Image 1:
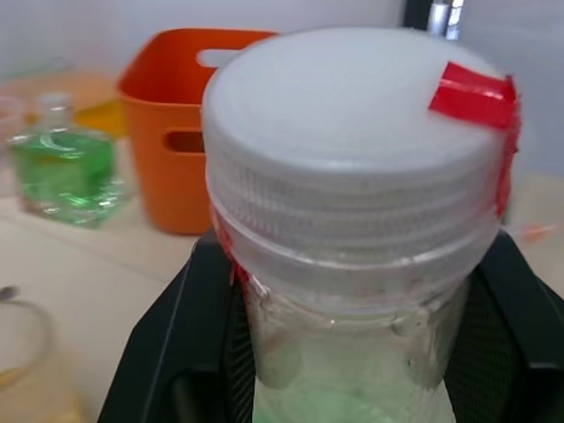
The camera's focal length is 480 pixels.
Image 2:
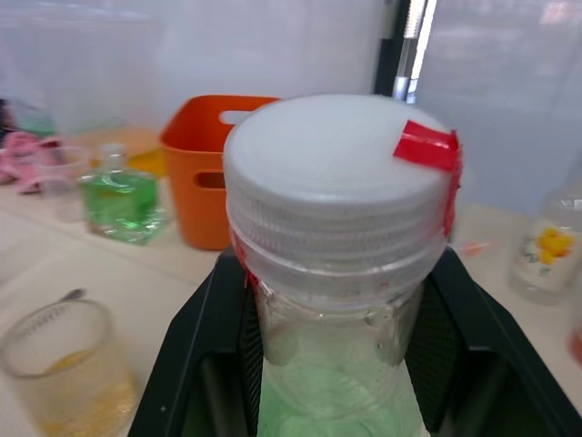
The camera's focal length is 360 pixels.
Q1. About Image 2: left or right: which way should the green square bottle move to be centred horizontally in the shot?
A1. Right.

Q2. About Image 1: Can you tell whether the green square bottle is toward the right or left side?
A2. Left.

